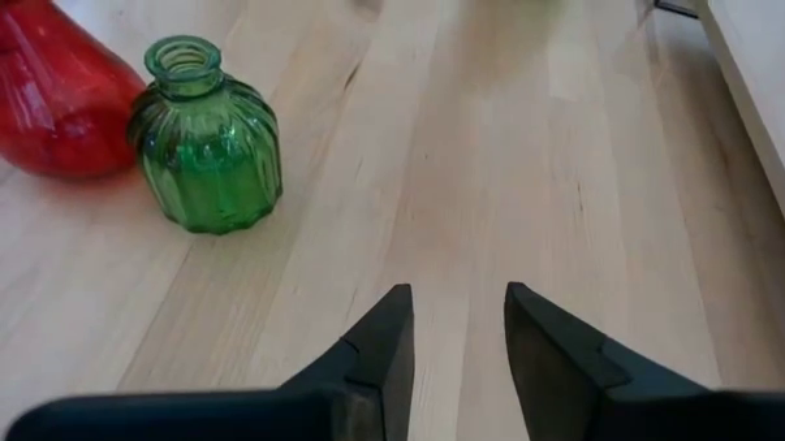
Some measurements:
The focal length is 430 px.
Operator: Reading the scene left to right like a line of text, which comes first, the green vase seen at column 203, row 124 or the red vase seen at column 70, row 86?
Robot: The red vase
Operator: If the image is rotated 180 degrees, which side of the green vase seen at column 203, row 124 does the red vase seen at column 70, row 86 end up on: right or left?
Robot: Right
